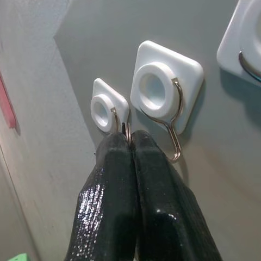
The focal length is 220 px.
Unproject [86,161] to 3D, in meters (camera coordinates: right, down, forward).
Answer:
(-0.047, 0.034, 0.234)

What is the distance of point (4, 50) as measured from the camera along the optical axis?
1.291ft

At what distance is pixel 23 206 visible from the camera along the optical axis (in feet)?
3.009

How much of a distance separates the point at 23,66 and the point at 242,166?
1.072 feet

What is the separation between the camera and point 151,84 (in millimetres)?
111

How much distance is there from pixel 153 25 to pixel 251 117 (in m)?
0.060

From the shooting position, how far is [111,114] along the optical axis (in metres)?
0.146

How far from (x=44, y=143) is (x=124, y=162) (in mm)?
322

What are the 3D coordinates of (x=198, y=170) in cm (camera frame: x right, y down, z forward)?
(3.3, 2.0, 11.1)

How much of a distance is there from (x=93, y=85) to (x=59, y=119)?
0.388 feet

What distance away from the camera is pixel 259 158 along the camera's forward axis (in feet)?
0.277

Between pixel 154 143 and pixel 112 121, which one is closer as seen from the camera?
pixel 154 143

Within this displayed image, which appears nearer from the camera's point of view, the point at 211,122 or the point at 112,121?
the point at 211,122

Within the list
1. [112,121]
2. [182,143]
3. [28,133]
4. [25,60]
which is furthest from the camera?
[28,133]

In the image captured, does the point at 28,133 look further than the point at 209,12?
Yes

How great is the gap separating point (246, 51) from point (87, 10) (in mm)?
113

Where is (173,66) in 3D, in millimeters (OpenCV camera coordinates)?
(19, -29, 99)

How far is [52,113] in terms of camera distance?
0.912 ft

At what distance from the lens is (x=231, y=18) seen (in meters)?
0.073

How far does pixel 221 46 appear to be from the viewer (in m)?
0.078

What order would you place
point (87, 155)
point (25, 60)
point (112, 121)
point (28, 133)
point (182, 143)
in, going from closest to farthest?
point (182, 143), point (112, 121), point (87, 155), point (25, 60), point (28, 133)

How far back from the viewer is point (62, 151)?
0.289 metres

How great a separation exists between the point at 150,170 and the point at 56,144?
0.262 metres
